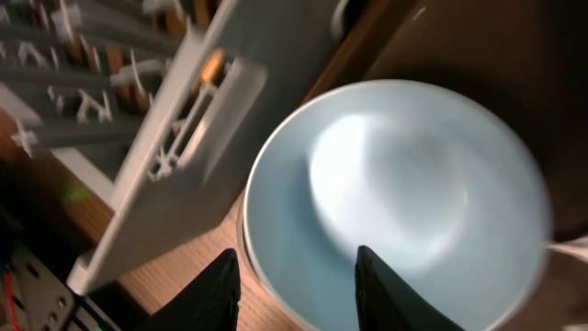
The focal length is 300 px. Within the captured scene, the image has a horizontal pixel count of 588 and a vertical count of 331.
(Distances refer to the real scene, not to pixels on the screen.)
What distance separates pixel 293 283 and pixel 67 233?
0.738ft

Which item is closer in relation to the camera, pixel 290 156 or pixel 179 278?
pixel 290 156

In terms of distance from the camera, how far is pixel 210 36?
0.081m

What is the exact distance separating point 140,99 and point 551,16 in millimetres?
238

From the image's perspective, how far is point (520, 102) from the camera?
144mm

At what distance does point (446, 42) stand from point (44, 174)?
31.7cm

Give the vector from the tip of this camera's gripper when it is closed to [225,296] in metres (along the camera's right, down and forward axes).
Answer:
(-0.017, 0.000, -0.016)

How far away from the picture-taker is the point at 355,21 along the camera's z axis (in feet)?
0.487

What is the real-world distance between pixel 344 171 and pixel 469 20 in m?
0.096

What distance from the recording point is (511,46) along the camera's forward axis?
0.464 feet

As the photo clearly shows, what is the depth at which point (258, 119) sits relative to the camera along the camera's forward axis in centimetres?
13.9

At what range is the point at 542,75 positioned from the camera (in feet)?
0.458

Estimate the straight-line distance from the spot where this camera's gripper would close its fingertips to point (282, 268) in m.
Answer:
0.058

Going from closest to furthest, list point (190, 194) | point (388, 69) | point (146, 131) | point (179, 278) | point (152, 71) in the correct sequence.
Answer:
point (146, 131), point (190, 194), point (388, 69), point (152, 71), point (179, 278)

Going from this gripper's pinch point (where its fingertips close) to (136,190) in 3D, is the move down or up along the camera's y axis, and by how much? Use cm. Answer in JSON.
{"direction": "up", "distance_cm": 2.6}

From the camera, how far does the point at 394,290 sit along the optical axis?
0.066 meters

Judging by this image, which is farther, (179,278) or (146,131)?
(179,278)

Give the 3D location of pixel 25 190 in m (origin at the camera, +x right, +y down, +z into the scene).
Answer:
(-0.238, 0.024, 0.265)

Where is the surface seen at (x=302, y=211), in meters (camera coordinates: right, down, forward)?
(0.007, 0.027, 0.167)

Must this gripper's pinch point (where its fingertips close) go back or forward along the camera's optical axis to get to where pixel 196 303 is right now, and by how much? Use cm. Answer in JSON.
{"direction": "back", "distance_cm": 3.4}

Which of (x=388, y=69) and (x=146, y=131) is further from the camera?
(x=388, y=69)

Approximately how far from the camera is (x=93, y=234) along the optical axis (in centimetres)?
24.9

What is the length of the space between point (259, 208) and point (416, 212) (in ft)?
0.272

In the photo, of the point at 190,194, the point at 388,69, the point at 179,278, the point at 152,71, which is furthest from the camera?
the point at 179,278

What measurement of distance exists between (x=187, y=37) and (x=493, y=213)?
0.142 metres

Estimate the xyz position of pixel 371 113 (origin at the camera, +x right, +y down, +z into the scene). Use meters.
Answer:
(0.040, -0.025, 0.149)

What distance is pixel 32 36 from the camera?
210 mm
